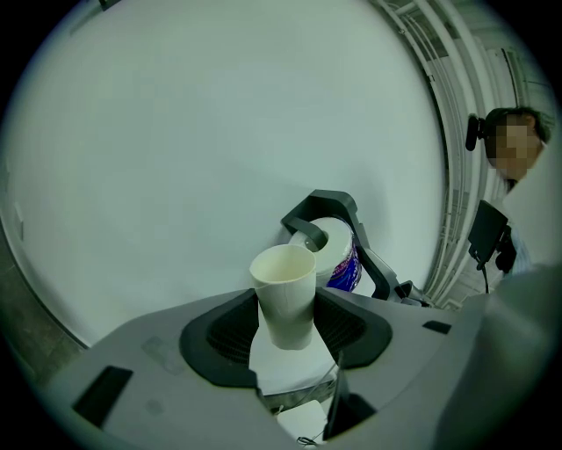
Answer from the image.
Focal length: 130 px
Q1. The point at (306,289) or the point at (242,218), farther from camera? Tell me briefly.
A1. My answer is the point at (242,218).

Q2. Along the viewing direction, how far away is the point at (189,183)? Measure in millimeters. Tell me briefly.
A2. Somewhere near 178mm.

Q3. Depth to the white paper cup, please. Measure in millimeters. Tell me briefly.
A3. Roughly 67mm.

